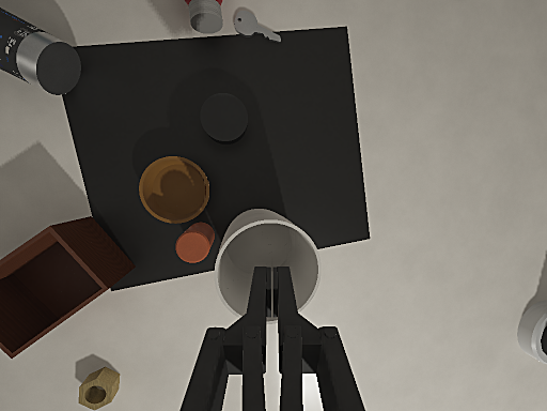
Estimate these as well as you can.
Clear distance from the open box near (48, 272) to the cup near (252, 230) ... 9.8 centimeters
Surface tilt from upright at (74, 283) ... 90 deg
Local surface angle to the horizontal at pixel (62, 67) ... 90 deg
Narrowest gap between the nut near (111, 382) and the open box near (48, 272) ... 7.0 centimeters
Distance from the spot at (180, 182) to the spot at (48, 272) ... 16.4 centimeters
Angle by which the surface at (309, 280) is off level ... 90 deg
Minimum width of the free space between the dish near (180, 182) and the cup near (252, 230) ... 3.2 centimeters
